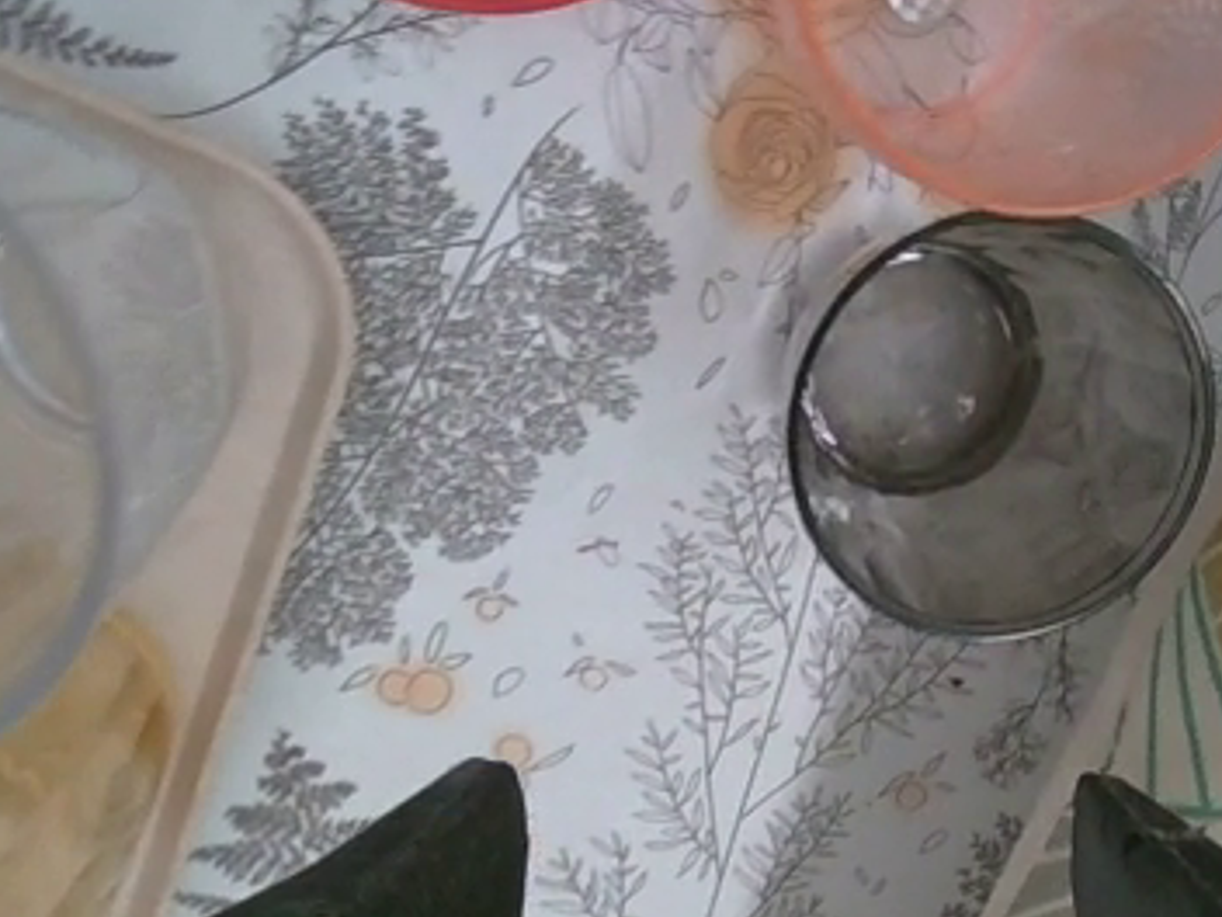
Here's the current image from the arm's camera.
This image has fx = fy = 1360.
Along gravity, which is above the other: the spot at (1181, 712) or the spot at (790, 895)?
The spot at (1181, 712).

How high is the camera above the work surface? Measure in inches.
11.6in.

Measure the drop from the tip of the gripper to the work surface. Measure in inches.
6.4in.

